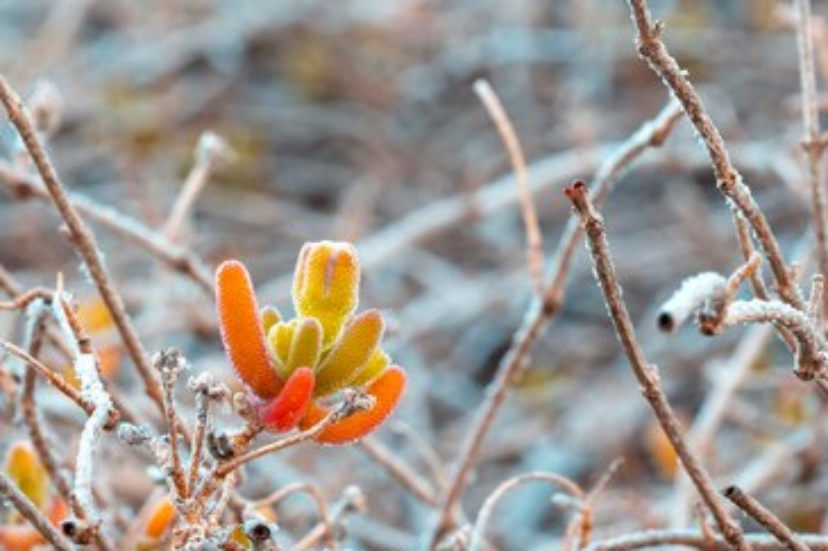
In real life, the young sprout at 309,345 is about three centimetres long.
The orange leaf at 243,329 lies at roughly thirty-three centimetres from the camera.
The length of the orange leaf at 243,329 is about two centimetres.
